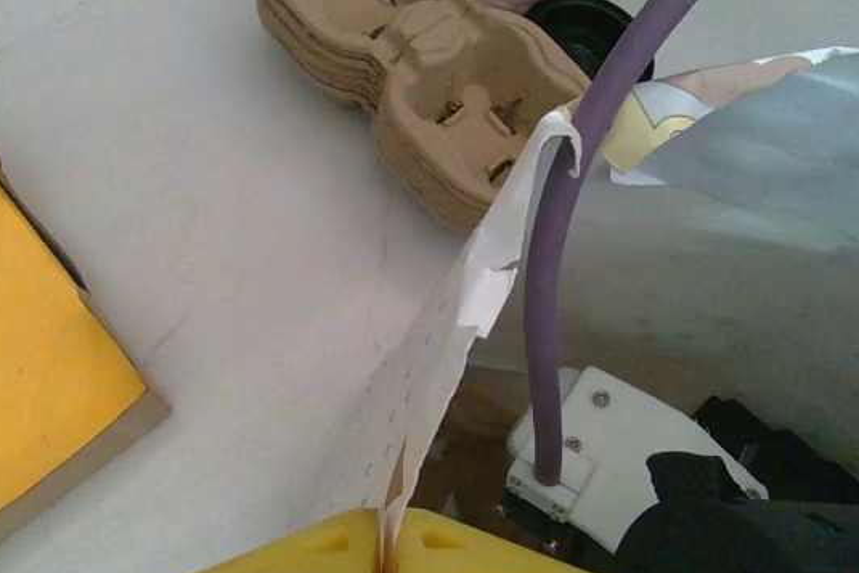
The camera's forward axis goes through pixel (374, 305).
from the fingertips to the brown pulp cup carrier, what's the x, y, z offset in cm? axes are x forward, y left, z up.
[28.3, 0.6, 21.6]
